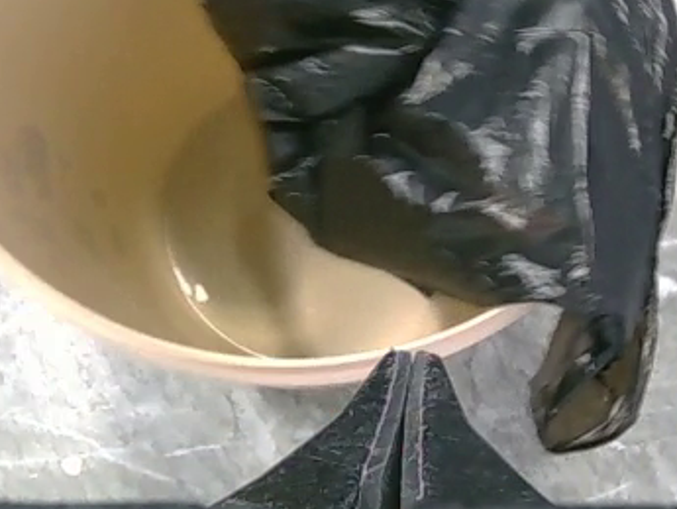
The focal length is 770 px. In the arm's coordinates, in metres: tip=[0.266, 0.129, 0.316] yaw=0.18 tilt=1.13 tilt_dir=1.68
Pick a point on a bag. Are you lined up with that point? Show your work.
Bag: at (591, 384)
Where the gripper would land if it went straight down: (358, 439)
Gap right in the picture ≈ 0.061 m
Gap up in the picture ≈ 0.007 m
Picture right, in the arm's axes = (cos(yaw), sin(yaw)) = (cos(0.18), sin(0.18)) = (0.984, 0.179)
Picture up, in the arm's axes = (-sin(yaw), cos(yaw)) = (-0.179, 0.984)
Move = gap right * picture right + gap up * picture up = 0.061 * (0.984, 0.179) + 0.007 * (-0.179, 0.984) = (0.059, 0.018) m
Goal = tip + move = (0.266, 0.129) + (0.059, 0.018) = (0.325, 0.147) m
Distance to move = sqrt(0.059^2 + 0.018^2) = 0.062 m
Lined up (within 0.02 m)? 0.062 >= 0.02, so no
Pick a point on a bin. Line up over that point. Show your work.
Bin: at (32, 107)
Where the gripper would land if it went straight down: (358, 439)
Gap right in the picture ≈ -0.136 m
Gap up in the picture ≈ 0.118 m
Picture right, in the arm's axes = (cos(yaw), sin(yaw)) = (cos(0.18), sin(0.18)) = (0.984, 0.179)
Picture up, in the arm's axes = (-sin(yaw), cos(yaw)) = (-0.179, 0.984)
Move = gap right * picture right + gap up * picture up = -0.136 * (0.984, 0.179) + 0.118 * (-0.179, 0.984) = (-0.155, 0.092) m
Goal = tip + move = (0.266, 0.129) + (-0.155, 0.092) = (0.111, 0.221) m
Distance to move = sqrt((-0.155)^2 + 0.092^2) = 0.180 m
Lined up before the move (within 0.02 m)? 0.180 >= 0.02, so no
